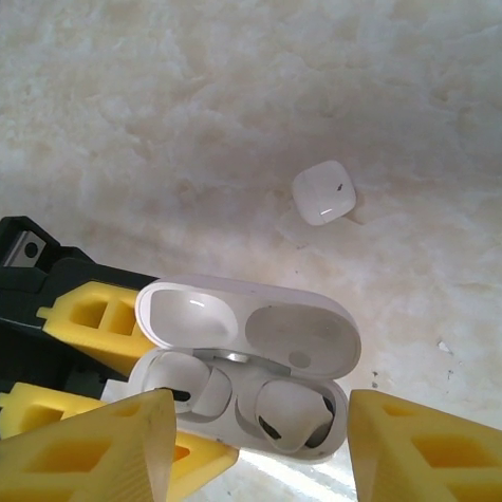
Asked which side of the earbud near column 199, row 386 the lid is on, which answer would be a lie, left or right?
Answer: left
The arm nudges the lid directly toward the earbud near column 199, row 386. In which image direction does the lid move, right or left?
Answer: left
